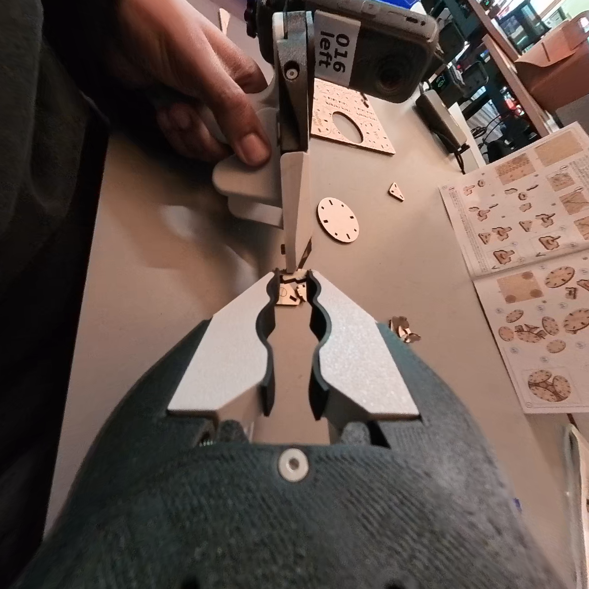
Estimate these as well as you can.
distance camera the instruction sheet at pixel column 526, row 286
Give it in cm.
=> That's 32.6 cm.
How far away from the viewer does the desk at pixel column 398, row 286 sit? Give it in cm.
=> The desk at pixel column 398, row 286 sits about 27.2 cm away.
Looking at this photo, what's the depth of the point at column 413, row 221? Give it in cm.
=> It's roughly 33.9 cm from the lens.
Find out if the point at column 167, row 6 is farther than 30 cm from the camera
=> no
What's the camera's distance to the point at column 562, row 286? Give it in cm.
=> I'd estimate 30.5 cm.
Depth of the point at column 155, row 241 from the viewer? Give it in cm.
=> About 15.9 cm from the camera.
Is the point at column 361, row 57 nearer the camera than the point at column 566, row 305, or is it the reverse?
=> Looks like the point at column 361, row 57.
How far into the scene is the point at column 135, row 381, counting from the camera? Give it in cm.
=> Looks like 12.9 cm.
